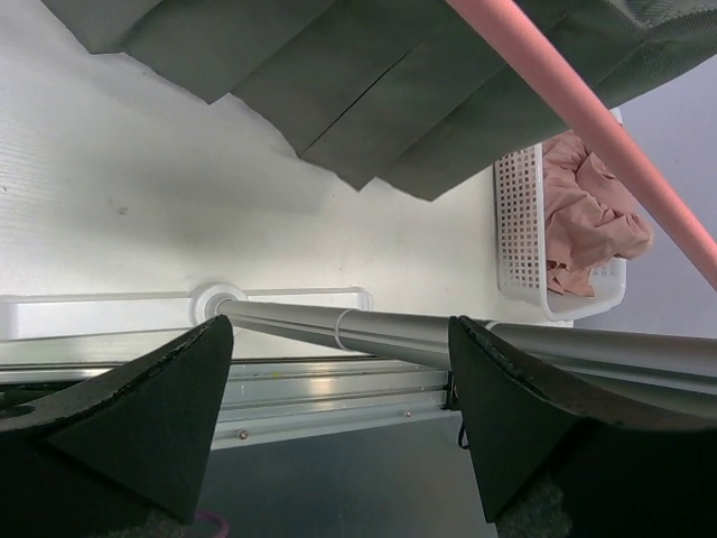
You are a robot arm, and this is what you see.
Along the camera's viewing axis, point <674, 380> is 12 centimeters out.
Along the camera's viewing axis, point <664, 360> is 12 centimeters out.
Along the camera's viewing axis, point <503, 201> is 70 centimeters out.
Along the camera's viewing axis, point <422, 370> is 64 centimeters out.
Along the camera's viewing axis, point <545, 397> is 8 centimeters out.
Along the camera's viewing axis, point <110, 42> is 36 centimeters out.
